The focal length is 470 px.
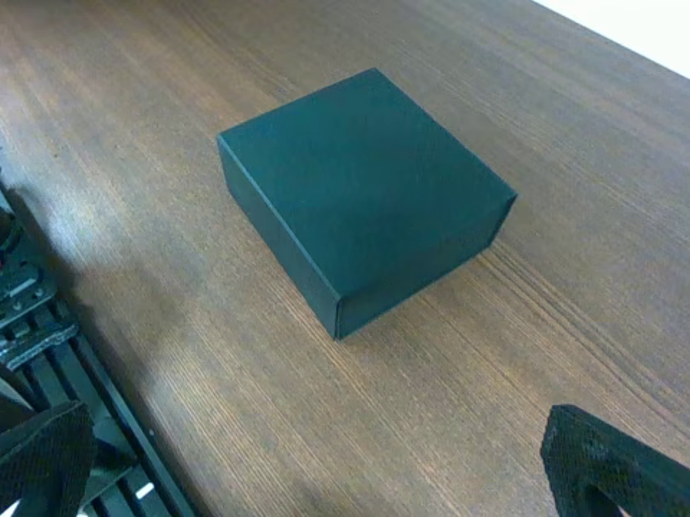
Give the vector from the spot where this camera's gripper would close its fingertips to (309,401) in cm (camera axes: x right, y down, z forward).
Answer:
(-2.4, 8.3, 28.9)

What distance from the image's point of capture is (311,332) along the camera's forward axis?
41.5 centimetres

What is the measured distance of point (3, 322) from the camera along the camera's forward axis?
38.2 cm

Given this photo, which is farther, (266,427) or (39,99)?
(39,99)

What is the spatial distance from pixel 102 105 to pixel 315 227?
380 millimetres

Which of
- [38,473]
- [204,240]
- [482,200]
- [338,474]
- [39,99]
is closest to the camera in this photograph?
[38,473]

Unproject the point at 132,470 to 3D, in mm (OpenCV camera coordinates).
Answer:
(-158, 158, 338)

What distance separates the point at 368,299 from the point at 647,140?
0.412 m

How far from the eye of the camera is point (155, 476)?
33.7 cm

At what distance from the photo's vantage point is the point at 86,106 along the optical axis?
1.849 ft

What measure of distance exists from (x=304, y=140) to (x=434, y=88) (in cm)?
25.2

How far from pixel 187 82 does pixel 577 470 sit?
0.623 metres

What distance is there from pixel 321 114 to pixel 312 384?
24.8cm

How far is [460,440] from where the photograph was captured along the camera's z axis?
37.2 cm

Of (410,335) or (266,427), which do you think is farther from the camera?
(410,335)

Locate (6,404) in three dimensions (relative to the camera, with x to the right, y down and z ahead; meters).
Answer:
(-0.173, 0.075, 0.227)

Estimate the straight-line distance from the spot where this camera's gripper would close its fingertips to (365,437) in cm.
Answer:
29.6

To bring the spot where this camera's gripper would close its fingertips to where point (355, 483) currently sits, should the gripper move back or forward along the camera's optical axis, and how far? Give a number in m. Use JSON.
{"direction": "forward", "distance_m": 0.258}

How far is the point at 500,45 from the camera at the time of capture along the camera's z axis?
2.118 feet

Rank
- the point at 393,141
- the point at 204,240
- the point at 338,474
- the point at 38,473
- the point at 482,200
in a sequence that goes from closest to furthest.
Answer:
the point at 38,473
the point at 338,474
the point at 482,200
the point at 393,141
the point at 204,240

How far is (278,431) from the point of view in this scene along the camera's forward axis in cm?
37.0

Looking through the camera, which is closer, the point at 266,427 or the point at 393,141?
the point at 266,427

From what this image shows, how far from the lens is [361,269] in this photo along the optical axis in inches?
13.98

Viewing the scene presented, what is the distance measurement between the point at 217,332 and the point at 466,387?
219mm

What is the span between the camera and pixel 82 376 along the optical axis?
370 millimetres

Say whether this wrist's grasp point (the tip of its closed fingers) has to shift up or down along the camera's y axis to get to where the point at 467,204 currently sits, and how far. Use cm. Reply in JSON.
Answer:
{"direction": "up", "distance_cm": 7.9}

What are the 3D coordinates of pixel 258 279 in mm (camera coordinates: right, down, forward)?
(-84, 20, 442)
